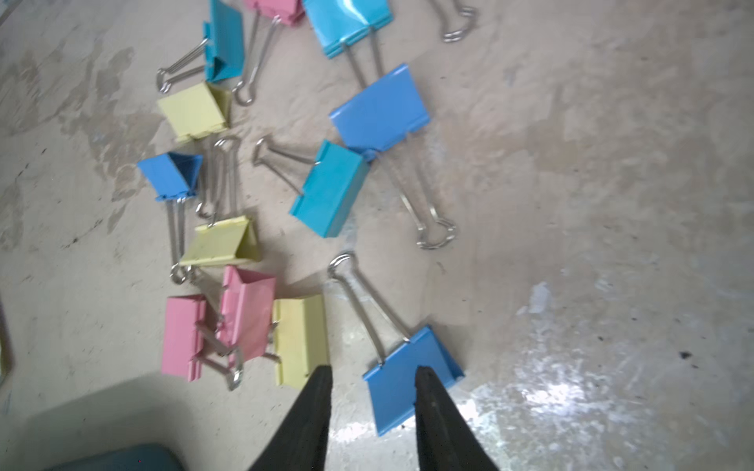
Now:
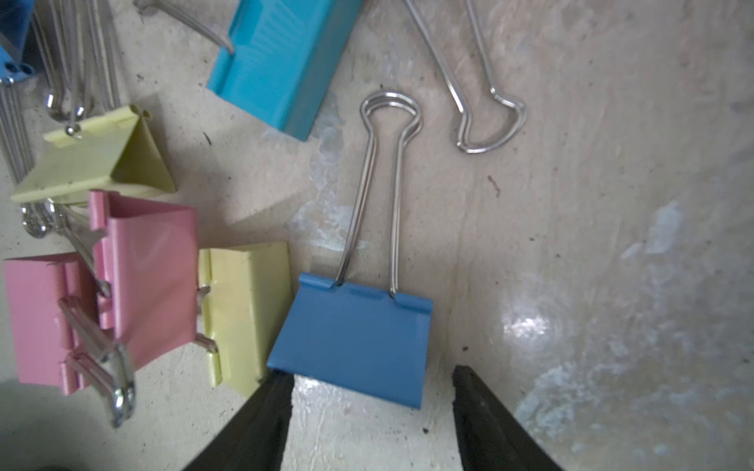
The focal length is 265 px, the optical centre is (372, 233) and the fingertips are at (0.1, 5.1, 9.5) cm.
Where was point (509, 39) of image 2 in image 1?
[446, 189]
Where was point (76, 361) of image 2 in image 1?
[202, 358]
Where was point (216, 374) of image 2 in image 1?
[279, 376]
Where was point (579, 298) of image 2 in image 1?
[494, 338]
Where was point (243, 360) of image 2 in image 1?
[294, 366]
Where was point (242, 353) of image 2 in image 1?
[294, 361]
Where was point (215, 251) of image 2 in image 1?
[283, 300]
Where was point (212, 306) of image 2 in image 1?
[279, 333]
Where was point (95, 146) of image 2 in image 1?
[223, 236]
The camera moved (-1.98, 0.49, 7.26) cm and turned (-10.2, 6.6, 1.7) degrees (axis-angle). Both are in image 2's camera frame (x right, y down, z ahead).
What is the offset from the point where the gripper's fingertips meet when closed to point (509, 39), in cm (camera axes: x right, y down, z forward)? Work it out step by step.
In image 1: (446, 189)
Lens distortion: small
With the camera's turn undone = (446, 189) rotated by (10.2, -6.6, -1.7) degrees = (415, 138)
Shift in y = 138 - 39 = 99 px
Pixels from centre = 138 - 233 = -95 px
Depth = (focal length * move down - pixels from centre * move ahead) / shift = (265 * 0.49 - (-95) * 7.26) / 99 = (129.85 - (-689.7)) / 99 = 819.55 / 99 = 8.3 cm
Right of the camera ~ 4.3 cm
Down from the camera ~ -5.7 cm
From the fingertips = (right, down, depth) - fingertips = (4.3, -5.7, 8.3) - (0.1, 5.1, 9.5) = (4.2, -10.8, -1.2) cm
Between the fingers? no
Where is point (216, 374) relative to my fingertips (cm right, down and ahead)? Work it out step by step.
In image 1: (279, 376)
Lens distortion: small, but non-square pixels can throw off triangulation
Depth by eye ~ 10.5 cm
Right of the camera ~ -6.2 cm
Down from the camera ~ 5.2 cm
From the fingertips = (right, down, depth) - fingertips = (-6.2, 5.2, 10.5) - (0.1, 5.1, 9.5) = (-6.3, 0.1, 1.0) cm
Between the fingers? no
